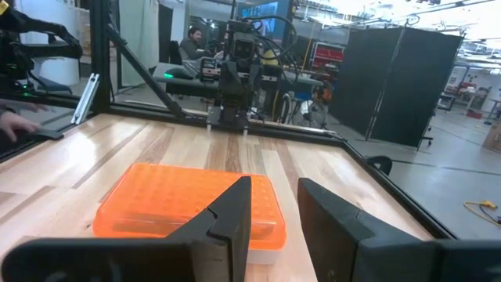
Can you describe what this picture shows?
A black gripper is over a wooden table with an orange-topped box on it, with robot equipment, a seated person and a dark folding screen in a workshop behind.

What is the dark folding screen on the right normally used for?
It is normally used to divide up a space or block the view.

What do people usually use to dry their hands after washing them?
A towel.

What's the actual width across the dark partition at x=399, y=77?
It's about 1.67 metres across.

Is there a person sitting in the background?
Yes, there is.

